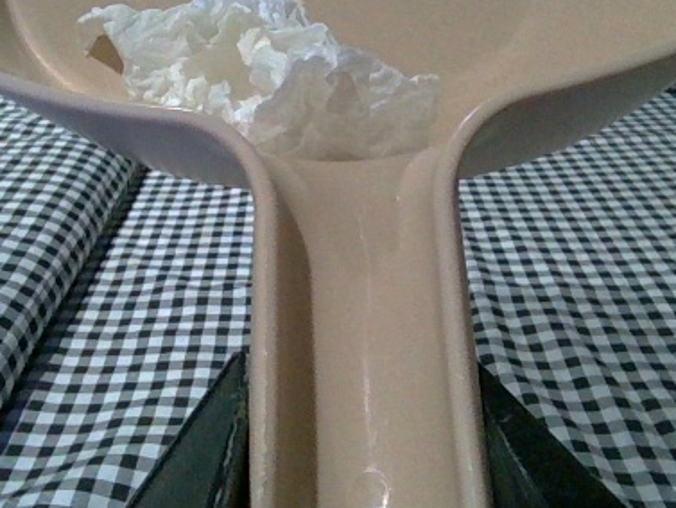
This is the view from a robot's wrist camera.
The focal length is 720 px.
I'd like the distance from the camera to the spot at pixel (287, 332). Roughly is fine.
9cm
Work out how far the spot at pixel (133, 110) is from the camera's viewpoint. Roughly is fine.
9cm
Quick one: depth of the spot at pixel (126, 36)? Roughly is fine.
16cm
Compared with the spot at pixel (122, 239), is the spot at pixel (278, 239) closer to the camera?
yes
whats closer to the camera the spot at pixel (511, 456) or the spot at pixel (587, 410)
the spot at pixel (511, 456)
